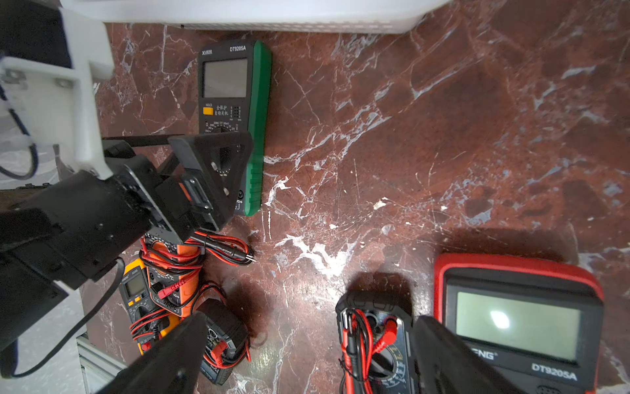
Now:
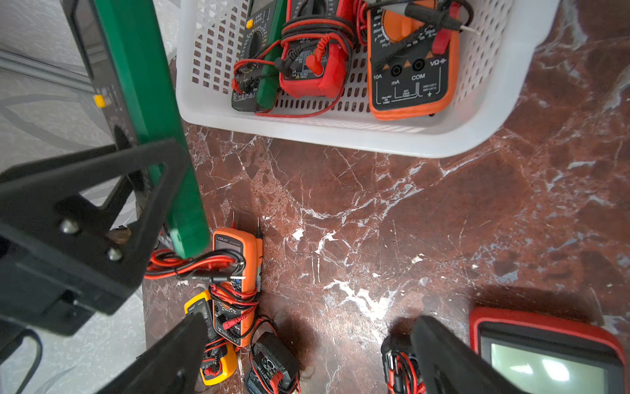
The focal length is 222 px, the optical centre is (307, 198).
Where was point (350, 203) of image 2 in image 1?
[305, 141]
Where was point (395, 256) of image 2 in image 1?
[355, 203]
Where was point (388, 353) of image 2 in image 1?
[343, 311]
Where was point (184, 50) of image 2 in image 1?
out of view
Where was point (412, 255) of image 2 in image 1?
[374, 200]
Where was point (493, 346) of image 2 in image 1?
[460, 294]
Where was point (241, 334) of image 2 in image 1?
[181, 302]
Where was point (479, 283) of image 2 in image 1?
[448, 227]
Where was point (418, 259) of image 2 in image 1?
[381, 204]
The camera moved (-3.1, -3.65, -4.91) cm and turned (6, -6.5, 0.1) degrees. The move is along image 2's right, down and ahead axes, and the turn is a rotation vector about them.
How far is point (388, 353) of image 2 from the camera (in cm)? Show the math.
Same point in image 1: (343, 311)
Lens distortion: small, but non-square pixels can throw off triangulation
Depth by eye ~ 23.3 cm
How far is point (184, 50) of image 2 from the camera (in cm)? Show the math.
Same point in image 1: out of view, so can't triangulate
Depth by eye ~ 28.6 cm
